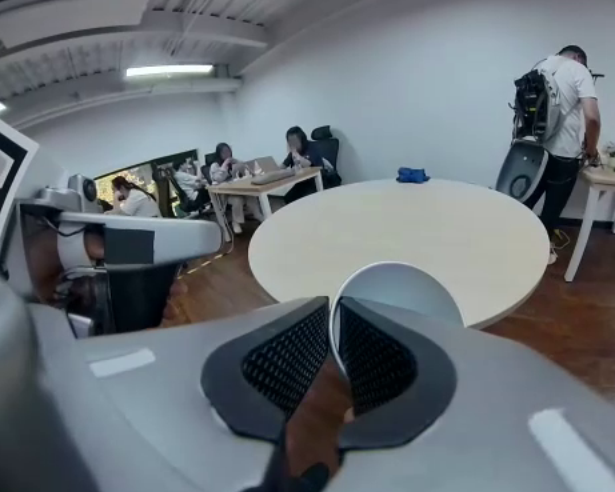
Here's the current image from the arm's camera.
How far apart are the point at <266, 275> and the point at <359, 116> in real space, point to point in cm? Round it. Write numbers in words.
Two hundred nine centimetres.

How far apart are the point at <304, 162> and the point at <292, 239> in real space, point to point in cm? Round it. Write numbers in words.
One hundred forty-seven centimetres.

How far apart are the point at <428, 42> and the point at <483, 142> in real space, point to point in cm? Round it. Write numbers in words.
One hundred four centimetres.

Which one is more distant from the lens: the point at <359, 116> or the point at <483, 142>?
The point at <359, 116>.

